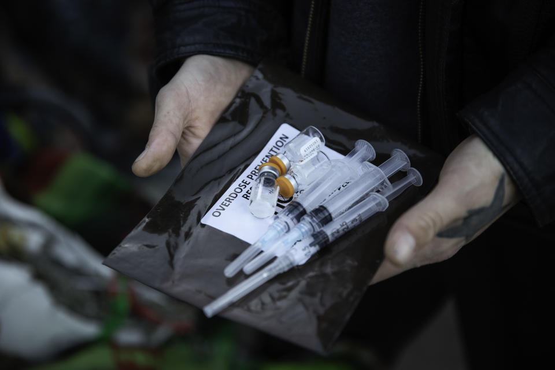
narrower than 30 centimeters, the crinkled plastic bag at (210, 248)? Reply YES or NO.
YES.

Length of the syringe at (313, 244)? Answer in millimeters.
126 millimeters.

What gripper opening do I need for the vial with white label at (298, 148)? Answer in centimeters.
1.2 centimeters.

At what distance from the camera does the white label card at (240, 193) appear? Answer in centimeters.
37.1 centimeters.

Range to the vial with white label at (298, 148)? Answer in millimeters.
380 millimeters.

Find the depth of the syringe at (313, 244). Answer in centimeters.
34.7 centimeters.

